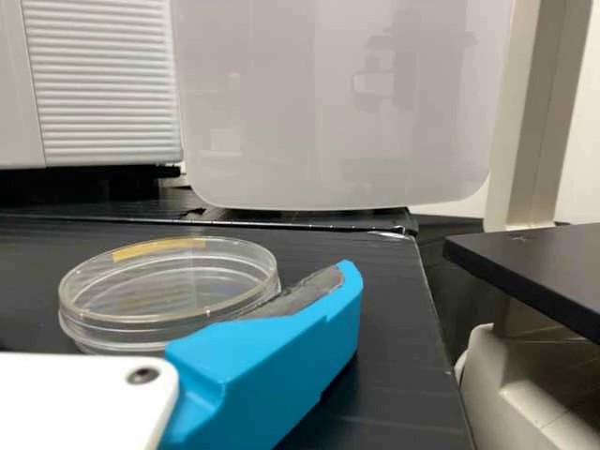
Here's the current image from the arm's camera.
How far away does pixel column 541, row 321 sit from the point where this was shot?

25.0 cm

